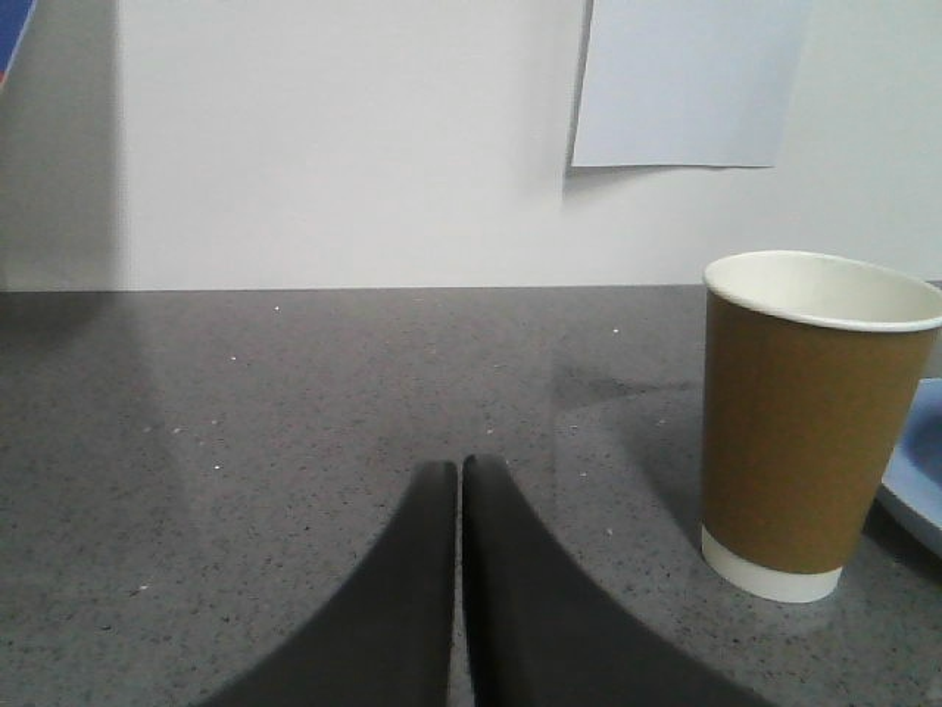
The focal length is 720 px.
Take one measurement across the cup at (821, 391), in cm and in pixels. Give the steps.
Physical size ≈ 14.6 cm
Edges: (820, 597), (823, 255)
Apparent size = √((823 − 820)² + (597 − 255)²) = 342 px
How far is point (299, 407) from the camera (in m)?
0.454
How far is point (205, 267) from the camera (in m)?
0.661
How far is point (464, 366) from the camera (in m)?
0.521
